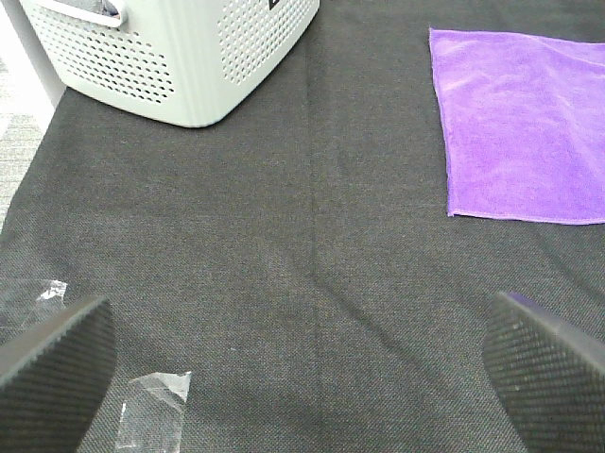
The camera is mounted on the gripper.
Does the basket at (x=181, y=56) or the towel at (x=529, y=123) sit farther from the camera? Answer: the towel
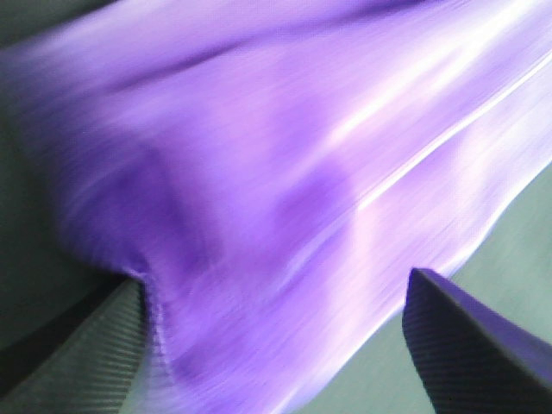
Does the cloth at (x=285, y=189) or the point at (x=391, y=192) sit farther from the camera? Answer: the point at (x=391, y=192)
